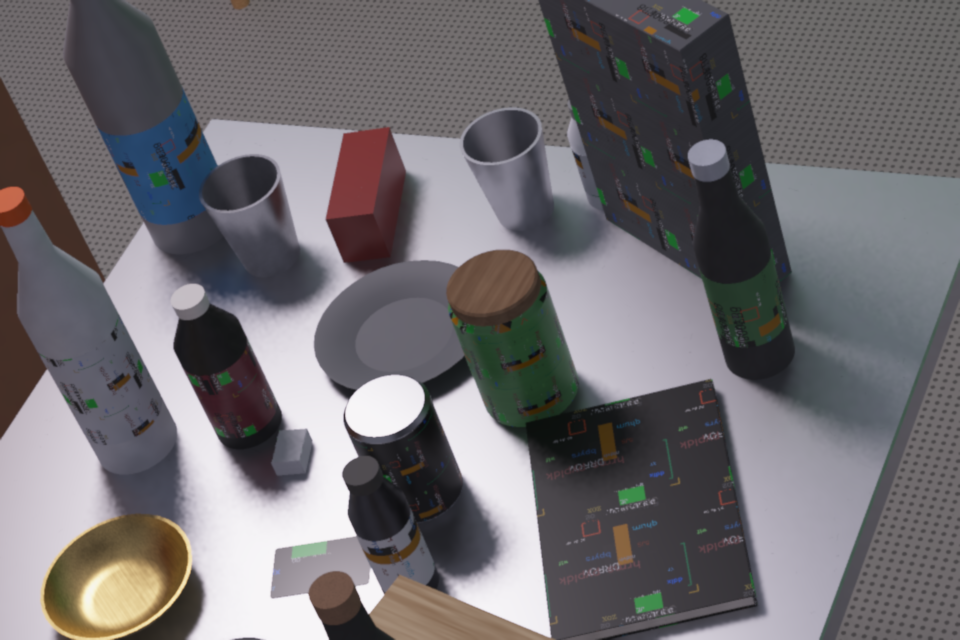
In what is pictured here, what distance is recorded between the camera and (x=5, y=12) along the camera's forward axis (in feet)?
12.96

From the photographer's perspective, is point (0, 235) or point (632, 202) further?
point (0, 235)

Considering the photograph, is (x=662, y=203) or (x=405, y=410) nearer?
(x=405, y=410)

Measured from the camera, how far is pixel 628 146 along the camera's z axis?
82.01 inches

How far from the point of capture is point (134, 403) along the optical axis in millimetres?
2104

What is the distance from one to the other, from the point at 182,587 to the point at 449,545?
0.22 meters

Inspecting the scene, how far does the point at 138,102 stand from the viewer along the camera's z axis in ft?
7.27

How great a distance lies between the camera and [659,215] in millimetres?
2121

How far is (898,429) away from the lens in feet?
6.42

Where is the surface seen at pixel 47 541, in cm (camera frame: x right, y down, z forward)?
(-37.7, 19.3, 211.9)

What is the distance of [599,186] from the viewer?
218.6cm

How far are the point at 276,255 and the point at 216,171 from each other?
9.6 cm

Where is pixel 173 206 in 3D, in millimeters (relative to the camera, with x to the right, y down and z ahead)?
(-290, -108, 2302)

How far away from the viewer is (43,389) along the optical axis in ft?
7.42

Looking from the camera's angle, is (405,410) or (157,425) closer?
(405,410)

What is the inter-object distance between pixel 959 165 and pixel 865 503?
1.29 meters

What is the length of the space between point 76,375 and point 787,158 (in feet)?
4.58
